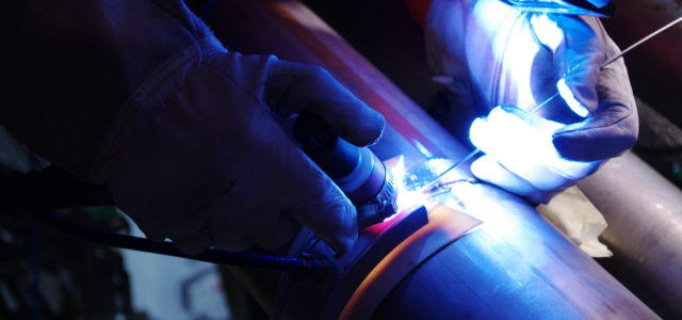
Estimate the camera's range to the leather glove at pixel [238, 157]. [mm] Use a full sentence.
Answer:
The camera is separated from the leather glove at pixel [238, 157] by 378 millimetres.
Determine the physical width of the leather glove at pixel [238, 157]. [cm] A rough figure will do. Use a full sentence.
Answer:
From the image, the width of the leather glove at pixel [238, 157] is estimated at 13 centimetres.
